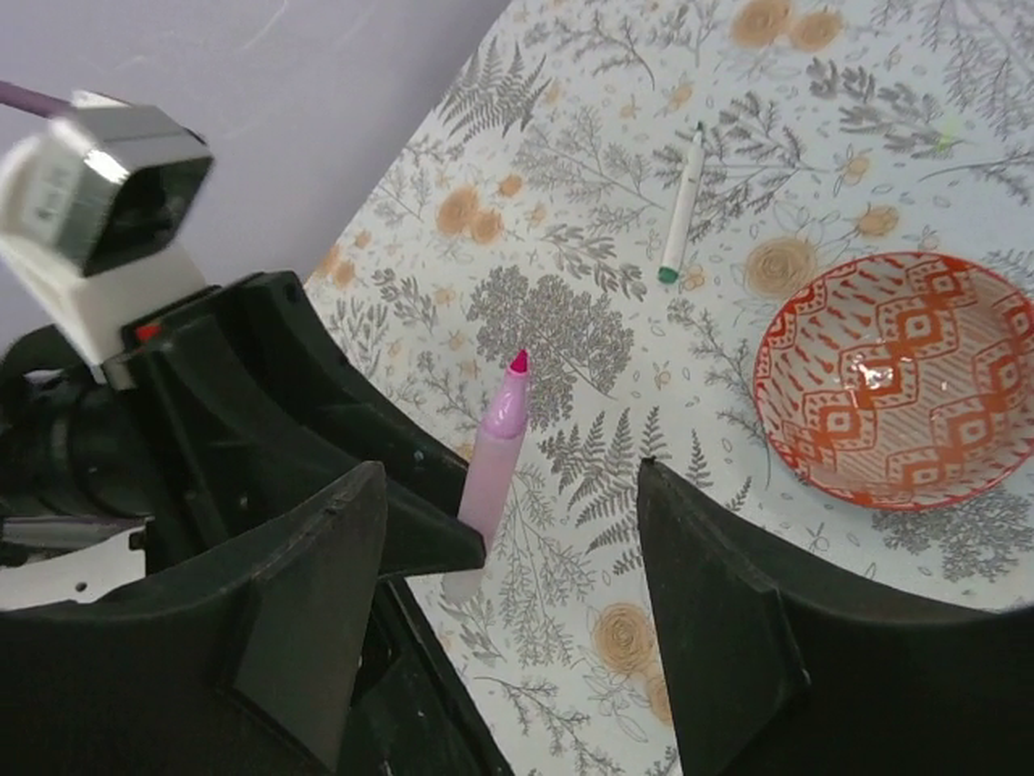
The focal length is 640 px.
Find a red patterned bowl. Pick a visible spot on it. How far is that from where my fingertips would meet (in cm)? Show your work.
Where the fingertips would meet: pixel (511, 477), depth ≈ 14.9 cm
Red patterned bowl: pixel (895, 364), depth ≈ 31.8 cm
Forward = object depth − fingertip depth = 31.8 − 14.9 = 16.9 cm
Right of the fingertips ≈ 19.3 cm
Down from the fingertips ≈ -3.5 cm
Distance = √(forward² + right² + down²) = √(16.9² + 19.3² + (-3.5)²) = 25.9 cm
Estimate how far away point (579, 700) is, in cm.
38.0
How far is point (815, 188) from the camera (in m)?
0.374
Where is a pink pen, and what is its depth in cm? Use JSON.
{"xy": [504, 424], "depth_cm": 19.5}
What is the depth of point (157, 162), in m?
0.173
